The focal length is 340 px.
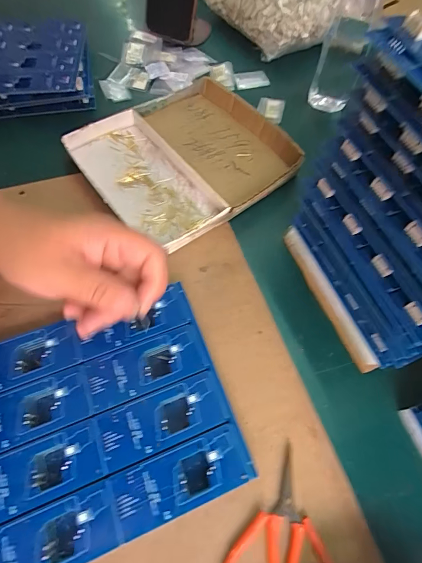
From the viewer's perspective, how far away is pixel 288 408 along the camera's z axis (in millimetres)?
274

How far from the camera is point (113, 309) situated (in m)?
0.21

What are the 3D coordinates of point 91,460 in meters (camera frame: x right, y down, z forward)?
(-0.082, 0.124, 0.237)

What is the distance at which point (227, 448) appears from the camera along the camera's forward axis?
24.3cm

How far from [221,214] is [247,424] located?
7.66 inches

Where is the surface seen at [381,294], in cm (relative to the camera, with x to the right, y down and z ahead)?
(12.8, 0.9, 24.9)

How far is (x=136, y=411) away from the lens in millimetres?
252

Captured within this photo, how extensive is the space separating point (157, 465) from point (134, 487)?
0.02m

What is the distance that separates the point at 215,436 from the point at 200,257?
16.5 centimetres

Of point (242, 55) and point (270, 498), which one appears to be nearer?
point (270, 498)

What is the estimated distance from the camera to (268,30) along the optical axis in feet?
1.59

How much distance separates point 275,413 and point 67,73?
45.5cm

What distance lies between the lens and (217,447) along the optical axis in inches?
9.56

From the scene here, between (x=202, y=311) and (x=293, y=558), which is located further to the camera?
(x=202, y=311)

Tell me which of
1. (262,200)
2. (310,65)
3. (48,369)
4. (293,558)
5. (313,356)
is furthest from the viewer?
(310,65)

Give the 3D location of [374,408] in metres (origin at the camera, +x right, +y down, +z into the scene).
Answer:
(0.135, 0.104, 0.277)

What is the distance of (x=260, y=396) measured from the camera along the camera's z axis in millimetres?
277

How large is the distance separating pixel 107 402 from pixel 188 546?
11.1 centimetres

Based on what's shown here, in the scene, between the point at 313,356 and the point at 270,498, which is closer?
the point at 270,498

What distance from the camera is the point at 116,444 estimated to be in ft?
0.79

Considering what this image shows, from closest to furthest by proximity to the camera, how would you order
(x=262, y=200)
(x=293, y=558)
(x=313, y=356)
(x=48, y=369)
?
(x=293, y=558) < (x=48, y=369) < (x=313, y=356) < (x=262, y=200)

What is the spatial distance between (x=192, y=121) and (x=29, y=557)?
0.44m

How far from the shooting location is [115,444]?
9.52 inches
